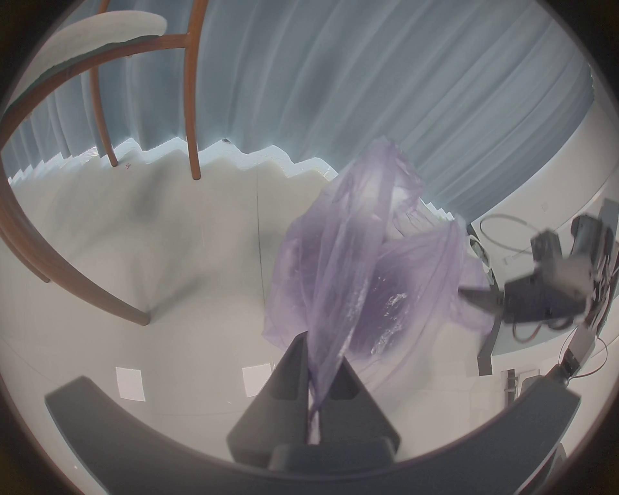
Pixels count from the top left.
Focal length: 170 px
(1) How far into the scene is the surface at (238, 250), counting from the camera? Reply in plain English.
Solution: Somewhere near 410 mm.
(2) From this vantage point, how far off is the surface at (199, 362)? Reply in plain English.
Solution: Estimated at 261 mm.
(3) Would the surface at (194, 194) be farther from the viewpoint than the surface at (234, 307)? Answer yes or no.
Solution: Yes.
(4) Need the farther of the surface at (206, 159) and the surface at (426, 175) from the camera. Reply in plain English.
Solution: The farther one is the surface at (426, 175).
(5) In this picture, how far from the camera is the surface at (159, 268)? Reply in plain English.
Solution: Its depth is about 305 mm.
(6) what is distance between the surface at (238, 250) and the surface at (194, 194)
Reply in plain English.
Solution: Looks like 232 mm.
